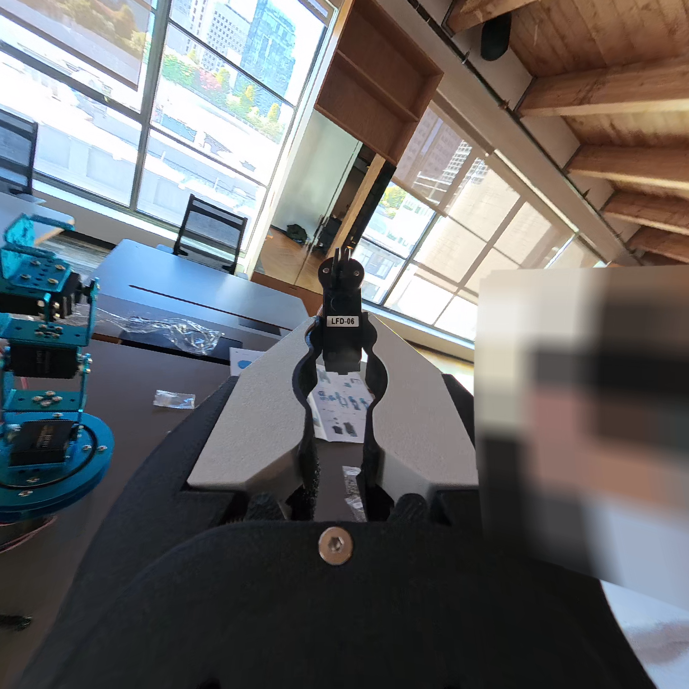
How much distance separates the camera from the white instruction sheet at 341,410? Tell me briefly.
Around 75cm.
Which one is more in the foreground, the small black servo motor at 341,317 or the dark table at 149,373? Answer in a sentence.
The small black servo motor is in front.
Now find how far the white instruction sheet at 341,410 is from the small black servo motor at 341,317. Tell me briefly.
64cm or so.
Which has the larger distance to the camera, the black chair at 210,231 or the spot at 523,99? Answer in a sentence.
The spot at 523,99 is the more distant one.
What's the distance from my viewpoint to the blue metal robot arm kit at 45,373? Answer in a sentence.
That's 26cm.
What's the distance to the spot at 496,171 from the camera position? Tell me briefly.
Roughly 384cm.
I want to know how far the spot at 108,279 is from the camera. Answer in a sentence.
The depth is 140cm.
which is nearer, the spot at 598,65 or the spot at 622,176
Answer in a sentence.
The spot at 598,65 is closer to the camera.
